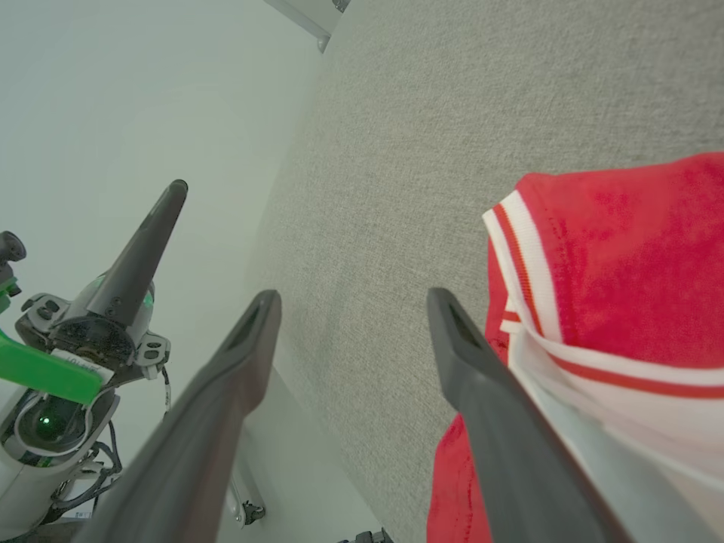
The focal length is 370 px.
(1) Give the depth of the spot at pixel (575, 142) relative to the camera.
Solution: approx. 17.5 centimetres
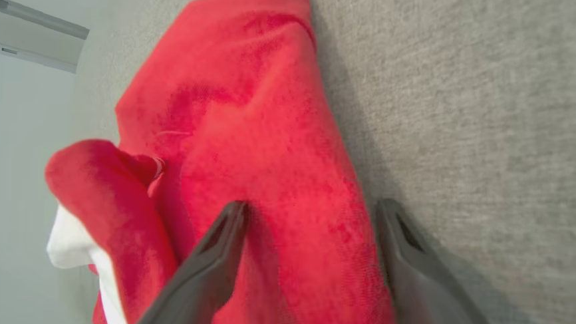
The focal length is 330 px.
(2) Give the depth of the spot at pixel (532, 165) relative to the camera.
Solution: approx. 7.2 centimetres
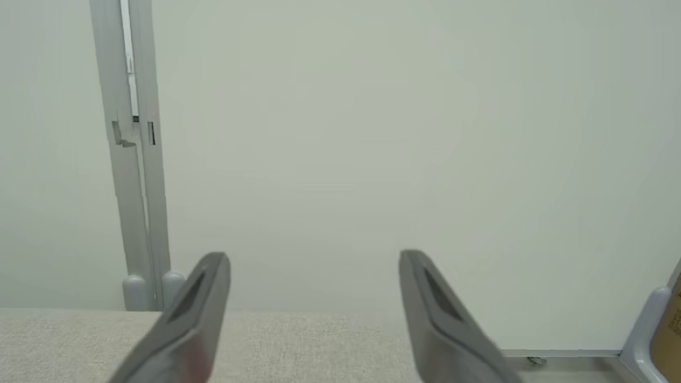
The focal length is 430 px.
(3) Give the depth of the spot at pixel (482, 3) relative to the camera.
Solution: approx. 60.9 centimetres
